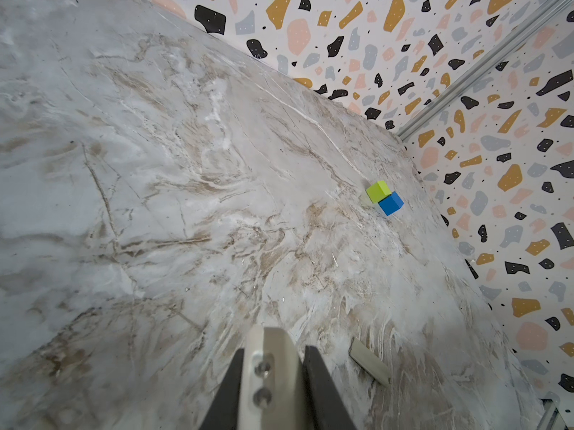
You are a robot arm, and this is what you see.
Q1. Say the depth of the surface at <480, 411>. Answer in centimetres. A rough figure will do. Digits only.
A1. 38

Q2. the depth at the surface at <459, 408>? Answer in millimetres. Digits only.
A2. 350

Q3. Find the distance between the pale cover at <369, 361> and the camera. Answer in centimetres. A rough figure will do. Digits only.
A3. 29

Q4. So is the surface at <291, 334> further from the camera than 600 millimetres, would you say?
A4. Nope

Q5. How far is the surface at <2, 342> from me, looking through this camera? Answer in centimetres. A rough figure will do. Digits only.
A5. 13

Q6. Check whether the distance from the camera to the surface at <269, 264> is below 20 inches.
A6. Yep

